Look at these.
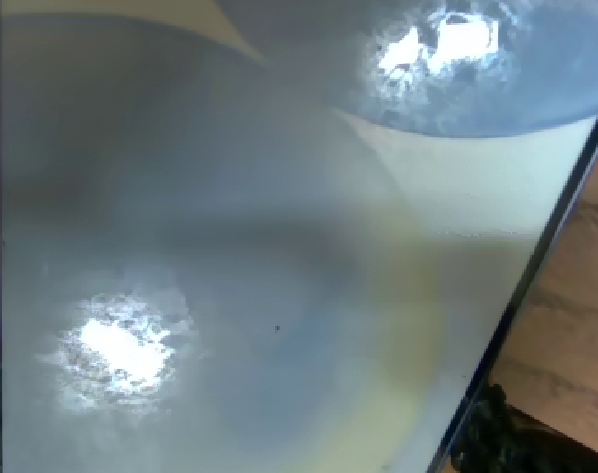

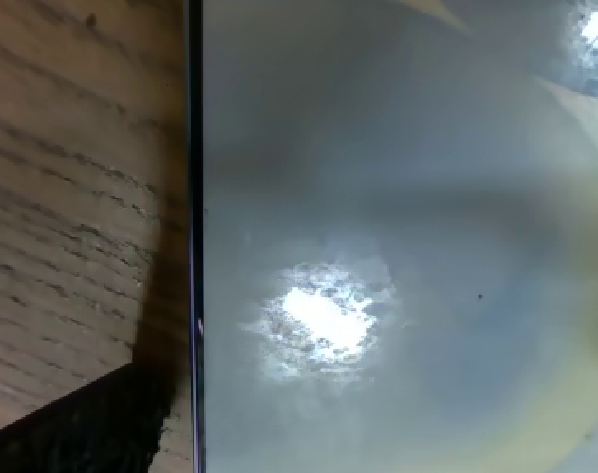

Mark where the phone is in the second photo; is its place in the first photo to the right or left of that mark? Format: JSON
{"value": "left"}
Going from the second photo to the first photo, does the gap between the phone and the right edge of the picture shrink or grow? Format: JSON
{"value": "grow"}
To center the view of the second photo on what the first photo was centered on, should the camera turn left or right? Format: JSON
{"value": "right"}
